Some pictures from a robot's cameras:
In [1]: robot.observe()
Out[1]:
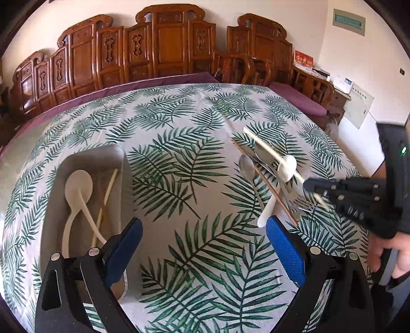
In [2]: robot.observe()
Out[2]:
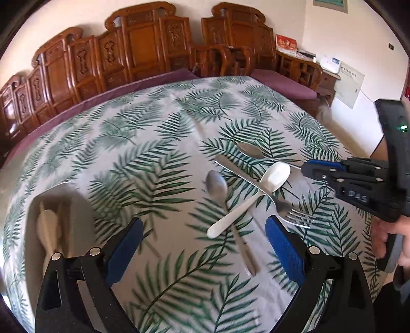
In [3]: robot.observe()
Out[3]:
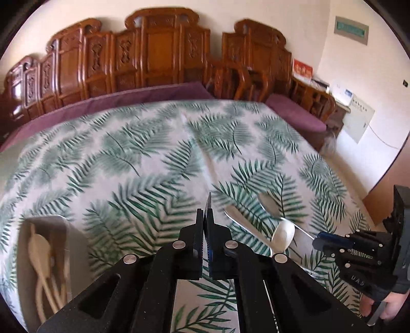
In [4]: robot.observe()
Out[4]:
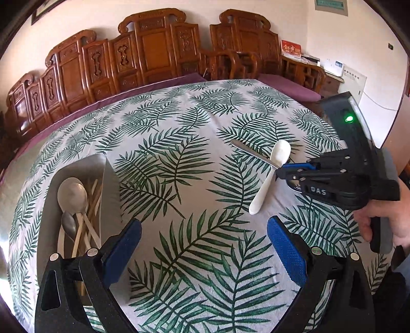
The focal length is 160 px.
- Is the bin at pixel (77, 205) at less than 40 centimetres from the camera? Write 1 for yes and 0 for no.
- 1
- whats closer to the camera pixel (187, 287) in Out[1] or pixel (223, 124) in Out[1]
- Pixel (187, 287) in Out[1].
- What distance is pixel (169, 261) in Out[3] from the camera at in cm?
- 6.5 centimetres.
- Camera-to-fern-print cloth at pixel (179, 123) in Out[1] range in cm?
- 33.8 centimetres.
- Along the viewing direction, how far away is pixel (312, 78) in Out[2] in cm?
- 83.2 centimetres.
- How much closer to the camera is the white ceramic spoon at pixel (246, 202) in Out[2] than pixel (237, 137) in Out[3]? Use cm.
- 16.3 centimetres.
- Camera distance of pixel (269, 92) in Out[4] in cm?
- 48.2 centimetres.
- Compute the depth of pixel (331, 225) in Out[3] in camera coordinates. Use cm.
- 21.7 centimetres.
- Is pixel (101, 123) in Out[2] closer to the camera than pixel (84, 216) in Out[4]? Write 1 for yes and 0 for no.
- 0
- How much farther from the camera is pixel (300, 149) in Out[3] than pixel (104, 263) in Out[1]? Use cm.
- 31.2 centimetres.
